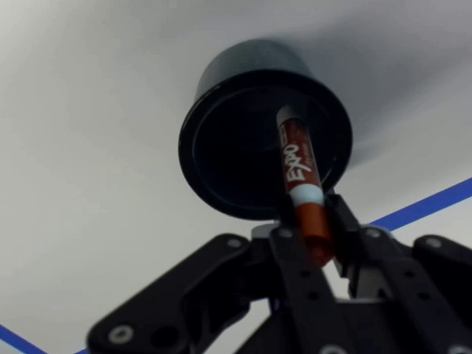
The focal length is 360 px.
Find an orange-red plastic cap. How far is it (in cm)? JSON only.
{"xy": [312, 220], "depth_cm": 15.4}
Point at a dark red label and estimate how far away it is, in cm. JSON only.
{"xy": [300, 153], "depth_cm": 19.5}
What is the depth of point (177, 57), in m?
0.272
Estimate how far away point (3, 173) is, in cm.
32.3
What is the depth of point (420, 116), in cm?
30.5
